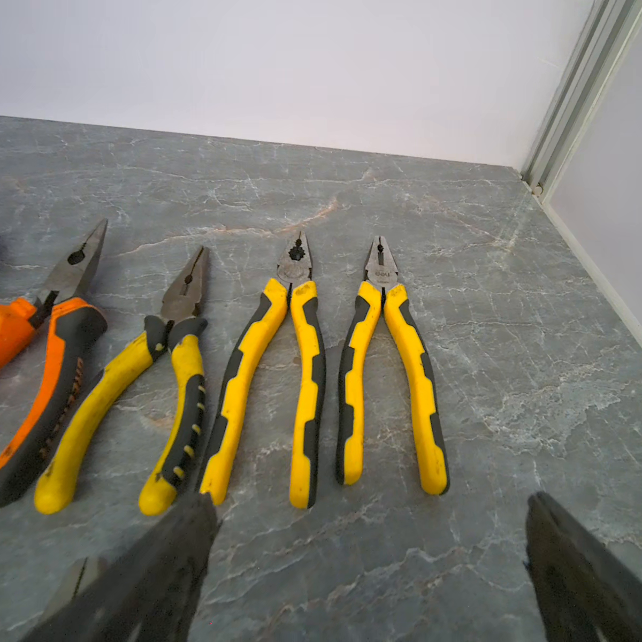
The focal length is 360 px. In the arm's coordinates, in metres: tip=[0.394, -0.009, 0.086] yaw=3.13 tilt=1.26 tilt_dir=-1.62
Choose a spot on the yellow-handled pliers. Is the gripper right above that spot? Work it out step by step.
Yellow-handled pliers: at (381, 292)
Going straight down, the gripper lands at: (345, 583)
Gap right in the image ≈ 0.015 m
Gap up in the image ≈ 0.148 m
Image right, in the arm's axes = (cos(yaw), sin(yaw)) = (cos(3.13), sin(3.13)) = (-1.000, 0.012)
Image up, in the arm's axes = (-sin(yaw), cos(yaw)) = (-0.012, -1.000)
Move = gap right × image right + gap up × image up = 0.015 × (-1.000, 0.012) + 0.148 × (-0.012, -1.000) = (-0.017, -0.148) m
New position = tip + move = (0.394, -0.009) + (-0.017, -0.148) = (0.377, -0.157) m
Distance to move = √((-0.017)² + (-0.148)²) = 0.149 m
Lined up (within 0.02 m)? 0.149 ≥ 0.02, so no
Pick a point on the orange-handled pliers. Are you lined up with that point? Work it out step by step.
Orange-handled pliers: at (10, 326)
Going straight down, the gripper lands at: (345, 583)
Gap right in the image ≈ -0.179 m
Gap up in the image ≈ 0.092 m
Image right, in the arm's axes = (cos(yaw), sin(yaw)) = (cos(3.13), sin(3.13)) = (-1.000, 0.012)
Image up, in the arm's axes = (-sin(yaw), cos(yaw)) = (-0.012, -1.000)
Move = gap right × image right + gap up × image up = -0.179 × (-1.000, 0.012) + 0.092 × (-0.012, -1.000) = (0.178, -0.094) m
New position = tip + move = (0.394, -0.009) + (0.178, -0.094) = (0.572, -0.103) m
Distance to move = √(0.178² + (-0.094)²) = 0.201 m
Lined up (within 0.02 m)? 0.201 ≥ 0.02, so no
